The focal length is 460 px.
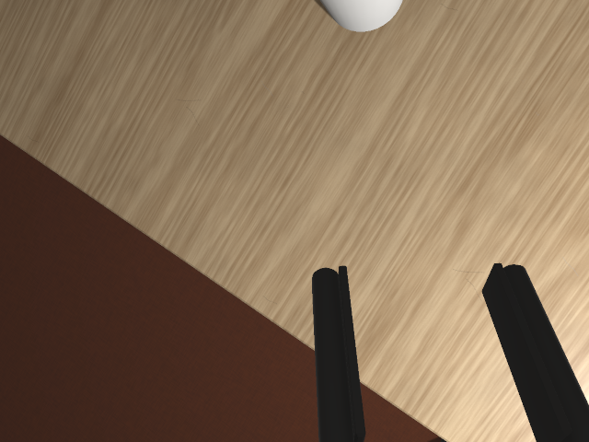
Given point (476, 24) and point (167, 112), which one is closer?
point (476, 24)

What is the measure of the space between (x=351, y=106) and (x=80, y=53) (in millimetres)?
236

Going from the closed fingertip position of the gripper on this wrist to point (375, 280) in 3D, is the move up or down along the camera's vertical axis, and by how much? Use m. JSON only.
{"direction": "down", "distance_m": 0.032}

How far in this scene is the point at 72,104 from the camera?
1.298ft

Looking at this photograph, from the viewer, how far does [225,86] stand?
1.201 feet

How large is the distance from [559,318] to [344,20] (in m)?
0.253

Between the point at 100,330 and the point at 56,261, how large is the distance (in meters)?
0.212

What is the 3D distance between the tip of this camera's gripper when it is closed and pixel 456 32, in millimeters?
287

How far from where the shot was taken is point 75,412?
1.193 metres

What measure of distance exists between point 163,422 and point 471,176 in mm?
1068

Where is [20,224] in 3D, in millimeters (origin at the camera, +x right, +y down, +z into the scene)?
(-720, 8, 1216)

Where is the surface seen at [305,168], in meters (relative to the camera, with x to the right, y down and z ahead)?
(0.008, -0.041, 0.354)

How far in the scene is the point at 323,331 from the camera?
0.278 feet

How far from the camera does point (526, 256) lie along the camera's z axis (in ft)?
1.057

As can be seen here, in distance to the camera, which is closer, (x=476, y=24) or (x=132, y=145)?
(x=476, y=24)

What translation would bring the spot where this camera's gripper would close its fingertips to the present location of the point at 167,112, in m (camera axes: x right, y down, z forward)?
(-0.130, -0.100, 0.279)

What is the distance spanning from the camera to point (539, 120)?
0.318m

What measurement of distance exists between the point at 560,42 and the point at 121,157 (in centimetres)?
34.0

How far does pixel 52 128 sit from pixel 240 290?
8.54 inches

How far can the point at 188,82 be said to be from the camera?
0.373 metres

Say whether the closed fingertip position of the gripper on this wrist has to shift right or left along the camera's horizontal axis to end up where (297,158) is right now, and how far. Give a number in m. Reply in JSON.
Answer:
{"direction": "left", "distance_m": 0.023}

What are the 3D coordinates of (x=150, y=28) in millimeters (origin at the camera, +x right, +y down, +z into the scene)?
(-118, -158, 379)

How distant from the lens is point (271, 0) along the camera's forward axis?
357 millimetres

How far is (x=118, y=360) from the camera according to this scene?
1164 millimetres
